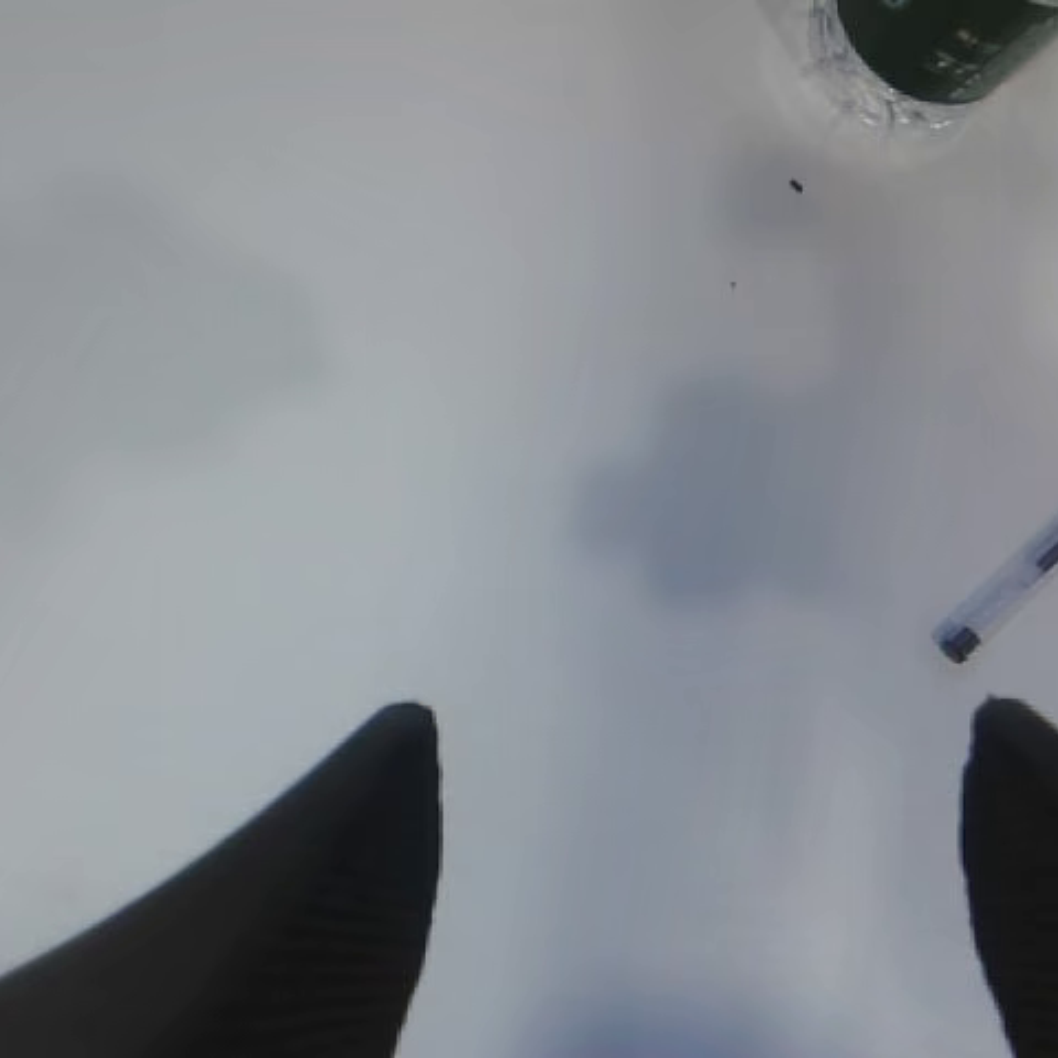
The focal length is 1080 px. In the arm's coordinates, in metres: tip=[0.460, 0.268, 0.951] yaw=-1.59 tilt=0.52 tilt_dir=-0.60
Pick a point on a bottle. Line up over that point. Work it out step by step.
Bottle: at (907, 65)
Going straight down, the gripper lands at: (496, 646)
Gap right in the image ≈ 0.100 m
Gap up in the image ≈ 0.155 m
Image right, in the arm's axes = (cos(yaw), sin(yaw)) = (cos(-1.59), sin(-1.59)) = (-0.019, -1.000)
Image up, in the arm's axes = (-sin(yaw), cos(yaw)) = (1.000, -0.019)
Move = gap right * image right + gap up * image up = 0.100 * (-0.019, -1.000) + 0.155 * (1.000, -0.019) = (0.153, -0.103) m
Goal = tip + move = (0.460, 0.268) + (0.153, -0.103) = (0.613, 0.165) m
Distance to move = sqrt(0.153^2 + (-0.103)^2) = 0.184 m
Lined up before moving (within 0.02 m)? 0.184 >= 0.02, so no
